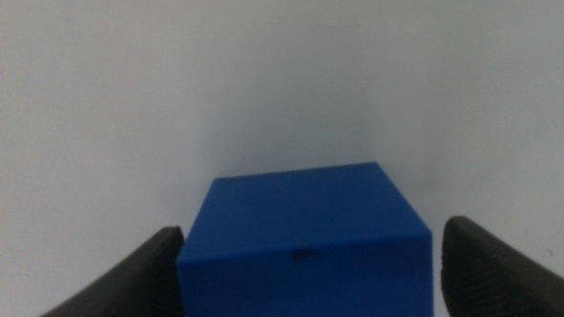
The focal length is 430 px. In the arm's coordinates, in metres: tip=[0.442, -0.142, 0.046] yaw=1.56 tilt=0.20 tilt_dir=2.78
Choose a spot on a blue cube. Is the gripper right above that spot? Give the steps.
Blue cube: pixel (305, 236)
Spot straight below the gripper: (323, 251)
Gap right in the image ≈ -0.006 m
Gap up in the image ≈ 0.014 m
Image right, in the arm's axes = (cos(yaw), sin(yaw)) = (cos(1.56), sin(1.56)) = (0.011, 1.000)
Image up, in the arm's axes = (-sin(yaw), cos(yaw)) = (-1.000, 0.011)
Move = gap right * image right + gap up * image up = -0.006 * (0.011, 1.000) + 0.014 * (-1.000, 0.011) = (-0.014, -0.006) m
Goal = tip + move = (0.442, -0.142) + (-0.014, -0.006) = (0.428, -0.148) m
Distance to move = sqrt((-0.014)^2 + (-0.006)^2) = 0.015 m
Lined up (within 0.02 m)? 0.015 < 0.02, so yes
